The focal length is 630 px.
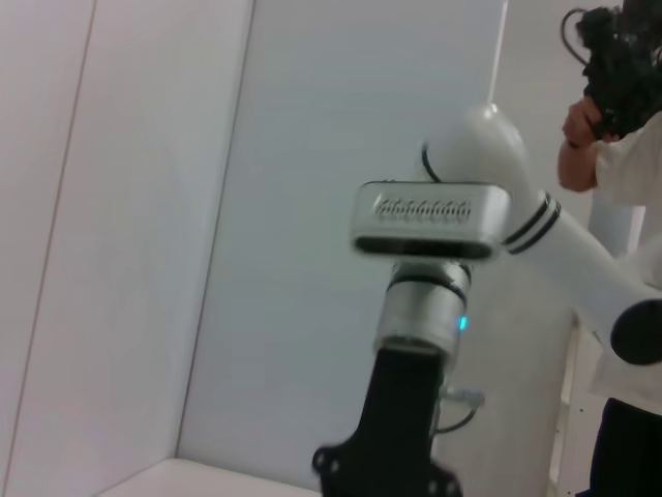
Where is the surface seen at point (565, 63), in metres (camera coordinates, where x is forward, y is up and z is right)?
(2.205, 0.650, 0.836)

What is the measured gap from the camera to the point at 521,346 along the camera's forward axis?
1937 mm

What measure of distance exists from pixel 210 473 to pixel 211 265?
0.312m

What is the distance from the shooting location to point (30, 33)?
22.25 inches

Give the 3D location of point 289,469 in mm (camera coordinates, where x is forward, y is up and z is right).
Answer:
(944, -326, -52)

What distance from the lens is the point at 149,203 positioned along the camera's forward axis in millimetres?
798

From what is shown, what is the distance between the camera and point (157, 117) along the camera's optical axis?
2.573ft

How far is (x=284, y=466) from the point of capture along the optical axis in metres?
0.946

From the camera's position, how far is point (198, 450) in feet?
3.186

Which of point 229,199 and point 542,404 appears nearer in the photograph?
point 229,199

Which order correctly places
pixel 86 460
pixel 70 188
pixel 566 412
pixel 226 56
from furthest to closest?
pixel 566 412
pixel 226 56
pixel 86 460
pixel 70 188

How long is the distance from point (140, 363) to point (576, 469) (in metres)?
1.392

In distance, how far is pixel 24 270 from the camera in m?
0.608

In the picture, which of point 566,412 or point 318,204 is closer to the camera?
point 318,204

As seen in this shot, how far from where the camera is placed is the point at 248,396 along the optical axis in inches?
37.81

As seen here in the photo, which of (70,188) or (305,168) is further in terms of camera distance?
(305,168)

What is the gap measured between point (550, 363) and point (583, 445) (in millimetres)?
249

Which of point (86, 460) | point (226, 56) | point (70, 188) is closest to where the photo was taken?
point (70, 188)

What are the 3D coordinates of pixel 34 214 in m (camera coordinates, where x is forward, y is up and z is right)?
(0.608, 0.035, -0.277)

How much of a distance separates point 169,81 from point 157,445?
1.684 feet

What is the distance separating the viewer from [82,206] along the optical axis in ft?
2.206

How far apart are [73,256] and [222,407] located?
1.283 ft

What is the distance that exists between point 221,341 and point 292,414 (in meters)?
0.155
